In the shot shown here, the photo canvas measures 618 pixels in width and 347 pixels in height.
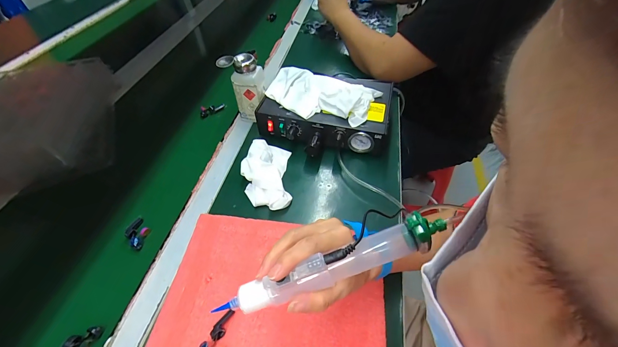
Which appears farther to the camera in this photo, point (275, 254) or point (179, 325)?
point (179, 325)

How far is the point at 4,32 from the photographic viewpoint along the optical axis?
1518mm

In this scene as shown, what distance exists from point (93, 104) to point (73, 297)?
0.492 metres

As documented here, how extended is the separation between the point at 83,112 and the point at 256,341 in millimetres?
484

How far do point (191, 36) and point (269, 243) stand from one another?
1526 mm

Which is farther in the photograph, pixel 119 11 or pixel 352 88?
pixel 119 11

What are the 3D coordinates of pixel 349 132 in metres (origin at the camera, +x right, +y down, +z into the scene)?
(0.070, -0.070, 0.467)

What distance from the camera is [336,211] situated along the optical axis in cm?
42.6

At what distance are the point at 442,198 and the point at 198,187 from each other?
3.564 ft

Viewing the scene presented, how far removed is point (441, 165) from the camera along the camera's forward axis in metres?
0.892

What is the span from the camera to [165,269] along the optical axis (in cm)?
36.8

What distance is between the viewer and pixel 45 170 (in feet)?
1.490

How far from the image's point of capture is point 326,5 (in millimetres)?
693

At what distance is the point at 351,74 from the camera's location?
2.040 feet

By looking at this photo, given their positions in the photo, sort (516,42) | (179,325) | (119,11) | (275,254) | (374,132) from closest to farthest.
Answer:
(275,254) → (179,325) → (374,132) → (516,42) → (119,11)

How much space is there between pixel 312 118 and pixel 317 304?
1.052 ft

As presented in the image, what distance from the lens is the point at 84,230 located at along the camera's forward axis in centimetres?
68.9

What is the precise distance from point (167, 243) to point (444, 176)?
3.607ft

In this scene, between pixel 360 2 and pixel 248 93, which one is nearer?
pixel 248 93

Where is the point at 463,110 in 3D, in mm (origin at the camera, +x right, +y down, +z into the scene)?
(424, -174, 749)

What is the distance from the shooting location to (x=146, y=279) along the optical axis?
36.2cm

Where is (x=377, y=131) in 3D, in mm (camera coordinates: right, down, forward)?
(115, -71, 453)

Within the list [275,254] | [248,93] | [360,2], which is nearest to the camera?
[275,254]
